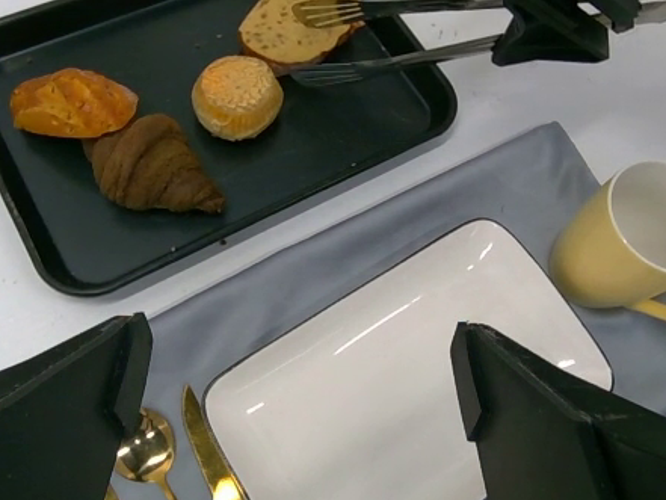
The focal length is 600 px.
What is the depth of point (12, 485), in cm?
9.3
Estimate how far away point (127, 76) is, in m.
0.464
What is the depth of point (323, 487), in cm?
36.3
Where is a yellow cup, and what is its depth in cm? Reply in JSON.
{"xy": [648, 236], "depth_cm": 41.2}
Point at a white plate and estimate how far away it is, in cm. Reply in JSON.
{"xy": [337, 425], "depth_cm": 37.8}
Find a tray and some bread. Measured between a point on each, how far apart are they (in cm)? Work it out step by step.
Tray: at (151, 27), depth ≈ 48.5 cm
Bread: at (71, 103), depth ≈ 38.7 cm
Difference in the image plane ≈ 9.3 cm
Depth difference = 48.5 - 38.7 = 9.8 cm
Total distance = √(difference in the image plane² + depth difference²) = √(9.3² + 9.8²) = 13.5 cm
